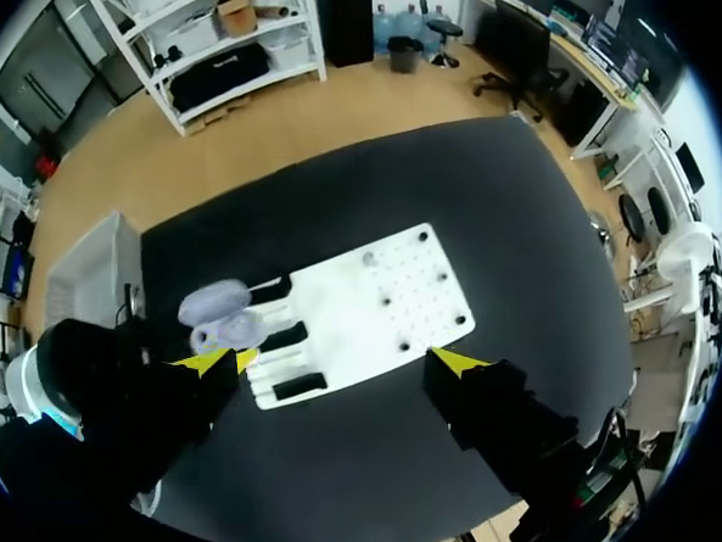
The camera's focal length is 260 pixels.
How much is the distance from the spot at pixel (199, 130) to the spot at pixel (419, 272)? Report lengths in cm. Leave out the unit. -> 193.4
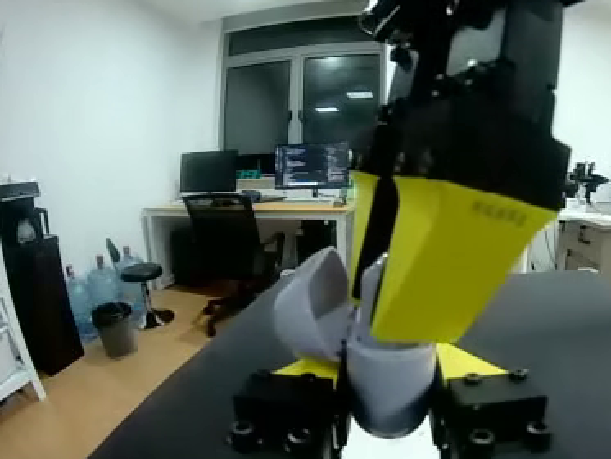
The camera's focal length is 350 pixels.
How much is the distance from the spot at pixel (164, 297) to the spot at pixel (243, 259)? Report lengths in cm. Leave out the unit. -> 114.2
